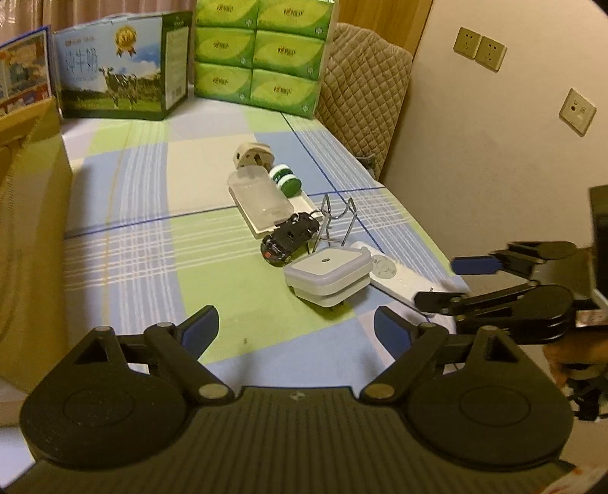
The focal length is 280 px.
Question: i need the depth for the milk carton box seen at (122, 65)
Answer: 35.3cm

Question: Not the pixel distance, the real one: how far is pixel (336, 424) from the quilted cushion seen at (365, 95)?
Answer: 84.2cm

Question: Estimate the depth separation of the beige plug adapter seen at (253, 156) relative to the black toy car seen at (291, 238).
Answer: 6.0cm

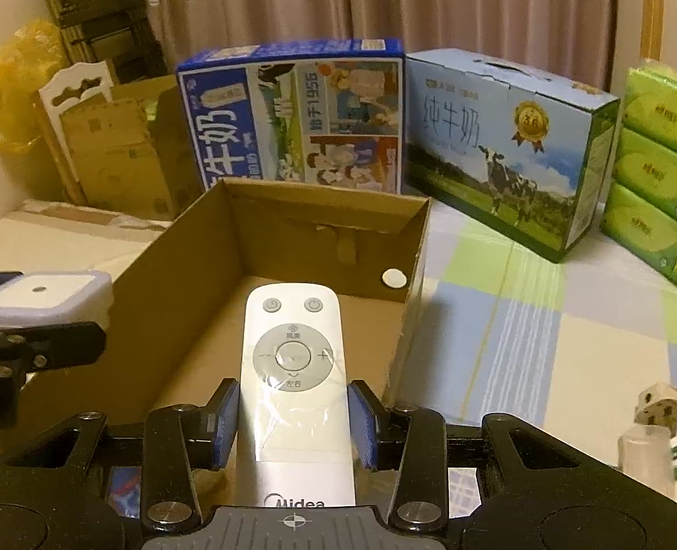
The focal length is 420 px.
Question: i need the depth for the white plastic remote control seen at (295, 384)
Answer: 14.4cm

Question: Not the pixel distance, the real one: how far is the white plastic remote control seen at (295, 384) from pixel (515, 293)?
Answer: 37.7cm

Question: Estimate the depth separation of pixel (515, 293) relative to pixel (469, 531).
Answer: 40.3cm

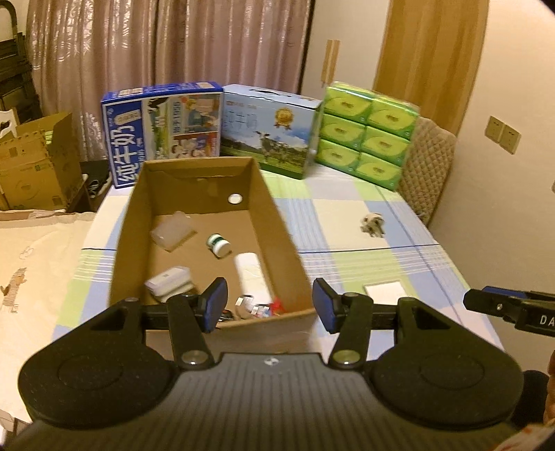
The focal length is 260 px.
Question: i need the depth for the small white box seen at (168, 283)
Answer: 32.8cm

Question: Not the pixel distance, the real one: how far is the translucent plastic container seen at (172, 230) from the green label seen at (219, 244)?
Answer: 9.4cm

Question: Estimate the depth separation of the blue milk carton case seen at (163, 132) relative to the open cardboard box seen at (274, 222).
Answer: 15.0cm

